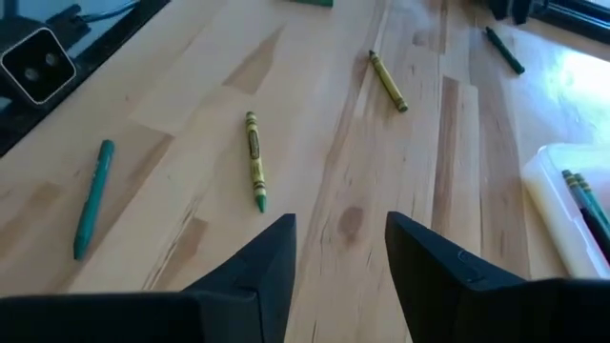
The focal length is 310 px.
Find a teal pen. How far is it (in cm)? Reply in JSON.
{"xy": [88, 219], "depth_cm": 19.7}
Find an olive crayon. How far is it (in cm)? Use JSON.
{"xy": [251, 118], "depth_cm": 26.2}
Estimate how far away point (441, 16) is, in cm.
41.8
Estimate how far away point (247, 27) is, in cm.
32.9
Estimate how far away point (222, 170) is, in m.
0.238
